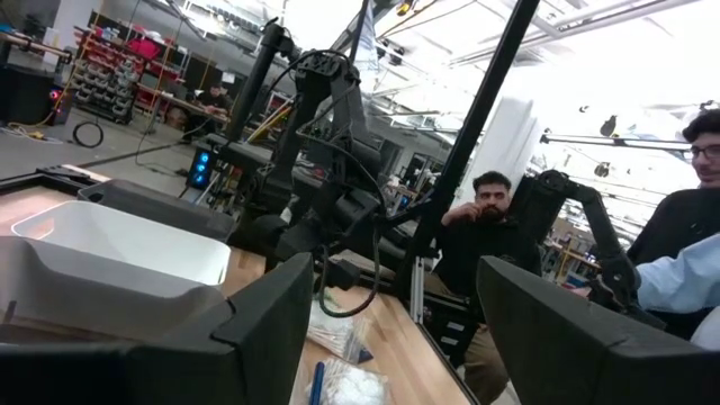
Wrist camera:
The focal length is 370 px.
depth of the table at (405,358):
0.48 meters.
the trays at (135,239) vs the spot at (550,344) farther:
The trays at (135,239).
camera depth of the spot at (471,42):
4.15 meters.
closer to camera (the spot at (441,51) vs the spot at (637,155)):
The spot at (637,155).
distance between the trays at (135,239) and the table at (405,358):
0.38 meters.
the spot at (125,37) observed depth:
3.82 meters.
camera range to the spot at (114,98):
3.90 meters.
